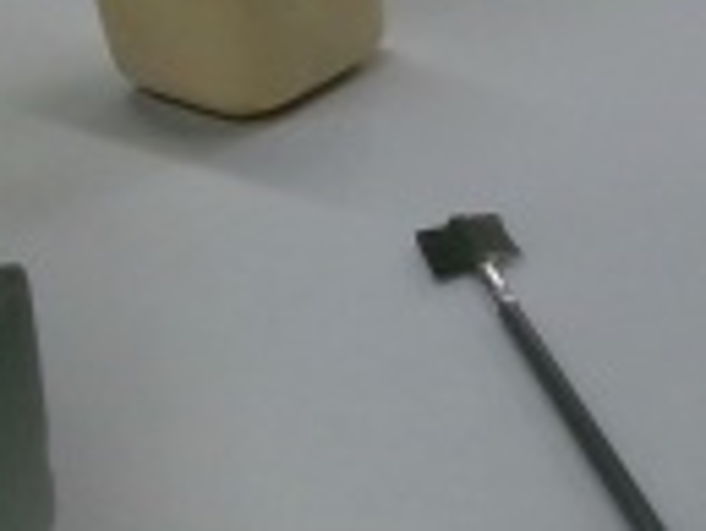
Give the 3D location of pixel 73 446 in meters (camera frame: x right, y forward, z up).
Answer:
(-0.064, 0.291, -0.042)

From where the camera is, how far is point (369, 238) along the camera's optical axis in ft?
1.139

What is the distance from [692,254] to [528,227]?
4.9 centimetres

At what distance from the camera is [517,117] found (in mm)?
396

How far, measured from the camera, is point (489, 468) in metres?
0.261

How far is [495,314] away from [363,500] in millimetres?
71

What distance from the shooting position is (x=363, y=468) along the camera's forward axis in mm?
268

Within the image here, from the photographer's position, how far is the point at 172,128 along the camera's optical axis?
0.426m

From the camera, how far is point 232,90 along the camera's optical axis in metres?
0.412

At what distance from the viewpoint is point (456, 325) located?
1.002ft

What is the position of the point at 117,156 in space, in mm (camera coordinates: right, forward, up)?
(-78, 416, 38)

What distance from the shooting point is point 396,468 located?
0.266 m

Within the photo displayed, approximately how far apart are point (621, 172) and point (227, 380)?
13.8cm

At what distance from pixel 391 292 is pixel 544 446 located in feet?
0.244

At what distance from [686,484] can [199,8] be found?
0.234 meters

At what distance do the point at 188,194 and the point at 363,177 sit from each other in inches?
2.20

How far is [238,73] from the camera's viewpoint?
1.339 feet

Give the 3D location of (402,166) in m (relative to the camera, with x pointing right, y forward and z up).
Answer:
(0.017, 0.379, 0.032)
